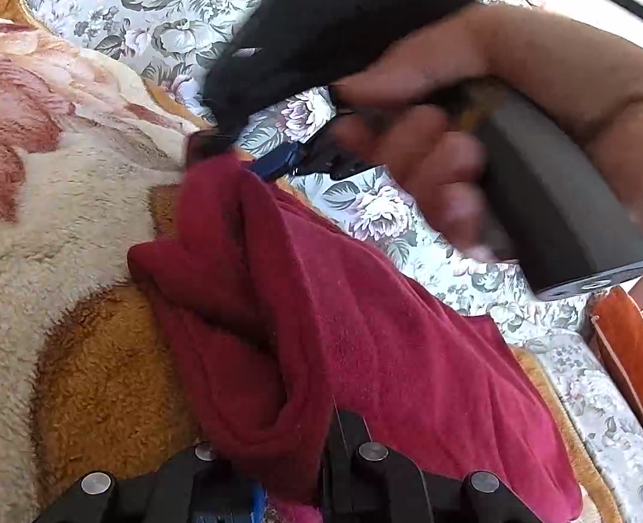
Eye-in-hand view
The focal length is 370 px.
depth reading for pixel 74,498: 4.6 cm
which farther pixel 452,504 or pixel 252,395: pixel 252,395
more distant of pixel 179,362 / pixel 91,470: pixel 179,362
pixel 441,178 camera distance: 10.6 cm
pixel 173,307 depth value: 10.4 cm
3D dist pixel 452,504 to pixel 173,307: 9.3 cm
